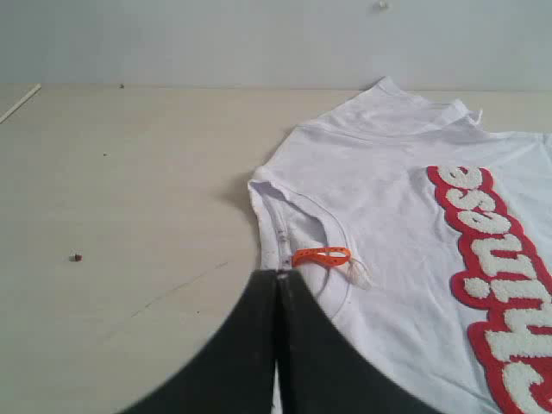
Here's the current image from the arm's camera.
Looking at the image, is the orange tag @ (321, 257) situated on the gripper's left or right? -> right
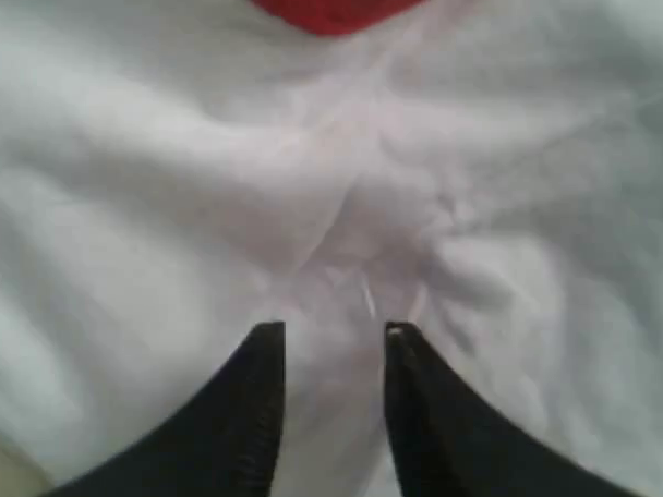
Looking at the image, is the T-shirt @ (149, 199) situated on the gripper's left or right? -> left
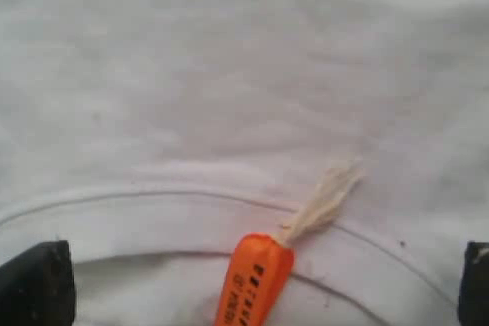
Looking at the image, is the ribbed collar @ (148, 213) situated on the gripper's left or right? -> left
